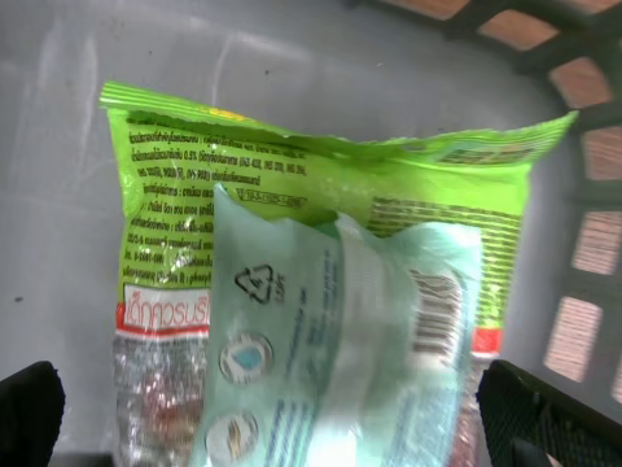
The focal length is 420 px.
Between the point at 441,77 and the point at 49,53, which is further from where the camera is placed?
the point at 441,77

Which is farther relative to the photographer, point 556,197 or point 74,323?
point 556,197

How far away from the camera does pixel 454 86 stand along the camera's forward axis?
0.156 meters

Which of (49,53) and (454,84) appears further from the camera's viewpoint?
(454,84)

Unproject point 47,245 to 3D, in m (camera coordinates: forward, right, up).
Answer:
(0.131, -0.087, -0.004)

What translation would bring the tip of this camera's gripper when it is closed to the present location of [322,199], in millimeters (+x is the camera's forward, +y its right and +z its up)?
(38, 13, 45)

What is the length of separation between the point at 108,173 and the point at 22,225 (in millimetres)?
32

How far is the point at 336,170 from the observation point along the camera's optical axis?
0.445 feet

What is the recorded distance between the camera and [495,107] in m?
0.157

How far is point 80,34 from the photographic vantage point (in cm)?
12.9

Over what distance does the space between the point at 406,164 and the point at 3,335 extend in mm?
146

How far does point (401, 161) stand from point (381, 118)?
0.023 m

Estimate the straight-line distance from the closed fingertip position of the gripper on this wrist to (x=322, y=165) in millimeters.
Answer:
69

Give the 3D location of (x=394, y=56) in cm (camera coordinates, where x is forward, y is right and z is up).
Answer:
(15.1, 2.9, 6.2)

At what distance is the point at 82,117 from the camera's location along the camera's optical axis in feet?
0.432

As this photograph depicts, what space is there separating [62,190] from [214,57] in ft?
0.220

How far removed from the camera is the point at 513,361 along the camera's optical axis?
0.165 metres

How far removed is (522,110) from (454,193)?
0.041m

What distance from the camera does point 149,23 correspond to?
13.4 cm

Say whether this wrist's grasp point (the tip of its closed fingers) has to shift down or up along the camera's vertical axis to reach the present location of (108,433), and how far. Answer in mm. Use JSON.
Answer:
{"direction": "down", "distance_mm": 37}

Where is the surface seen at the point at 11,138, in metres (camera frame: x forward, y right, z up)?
(0.127, -0.097, 0.031)

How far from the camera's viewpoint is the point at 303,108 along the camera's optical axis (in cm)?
14.9

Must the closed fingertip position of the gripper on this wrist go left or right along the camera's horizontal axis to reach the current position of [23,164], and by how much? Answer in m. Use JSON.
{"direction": "left", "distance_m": 0.084}

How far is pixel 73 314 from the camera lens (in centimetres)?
13.5

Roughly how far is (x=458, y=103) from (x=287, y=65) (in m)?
0.064
